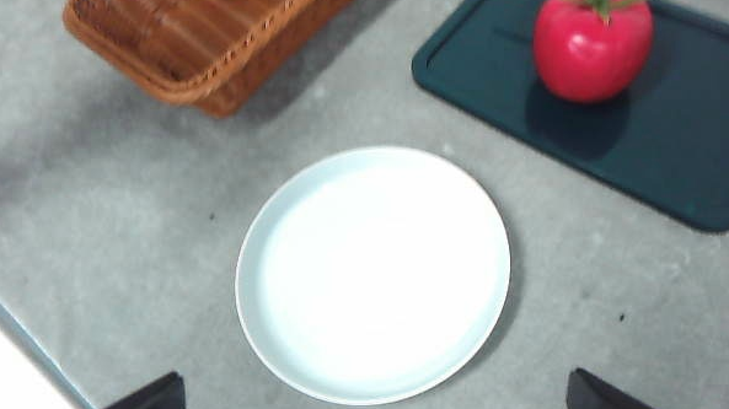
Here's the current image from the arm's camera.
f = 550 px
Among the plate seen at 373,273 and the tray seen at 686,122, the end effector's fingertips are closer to the plate.
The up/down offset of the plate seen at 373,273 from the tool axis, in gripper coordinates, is 7.8 cm down.
